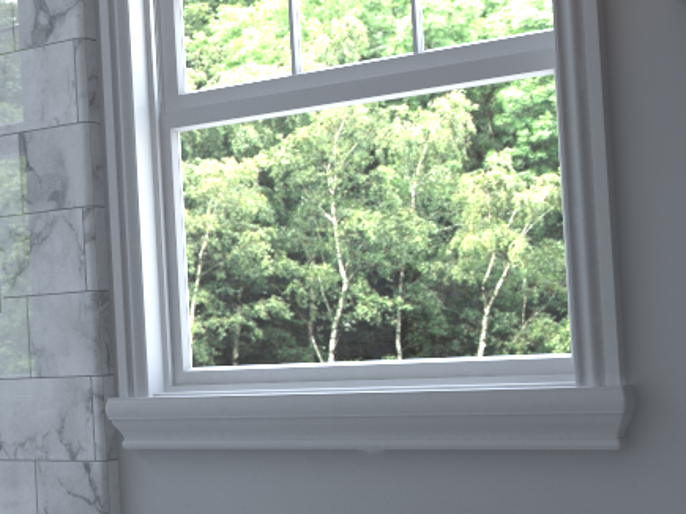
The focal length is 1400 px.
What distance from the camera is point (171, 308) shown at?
104 inches

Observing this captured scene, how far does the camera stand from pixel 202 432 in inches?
99.3

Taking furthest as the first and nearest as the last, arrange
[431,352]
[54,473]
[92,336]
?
[431,352] > [54,473] > [92,336]

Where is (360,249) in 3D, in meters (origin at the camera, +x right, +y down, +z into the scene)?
(0.18, -0.07, 14.90)

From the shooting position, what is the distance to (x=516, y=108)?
48.8 feet

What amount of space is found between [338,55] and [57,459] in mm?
10654

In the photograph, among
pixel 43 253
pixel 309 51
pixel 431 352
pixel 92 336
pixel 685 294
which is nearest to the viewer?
pixel 685 294

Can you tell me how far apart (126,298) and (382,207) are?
1235 cm

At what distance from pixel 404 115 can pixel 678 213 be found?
13.1m

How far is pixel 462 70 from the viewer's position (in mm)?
2336

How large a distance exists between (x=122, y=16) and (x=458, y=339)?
1207 centimetres

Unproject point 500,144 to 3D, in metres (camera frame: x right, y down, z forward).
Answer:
(1.66, -1.19, 14.84)

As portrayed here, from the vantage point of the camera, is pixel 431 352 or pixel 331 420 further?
pixel 431 352

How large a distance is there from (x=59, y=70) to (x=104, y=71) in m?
3.62

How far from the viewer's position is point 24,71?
19.9ft

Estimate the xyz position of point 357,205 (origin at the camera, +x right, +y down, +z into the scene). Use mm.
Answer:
(149, -547, 14997)

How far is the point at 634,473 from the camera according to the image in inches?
84.0

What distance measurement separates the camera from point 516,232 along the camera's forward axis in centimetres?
1461

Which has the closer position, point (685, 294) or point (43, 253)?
point (685, 294)

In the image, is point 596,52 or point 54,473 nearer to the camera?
point 596,52

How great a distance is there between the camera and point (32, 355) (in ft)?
17.8

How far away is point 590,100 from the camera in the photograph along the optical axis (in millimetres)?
2153

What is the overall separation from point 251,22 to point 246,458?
1353cm
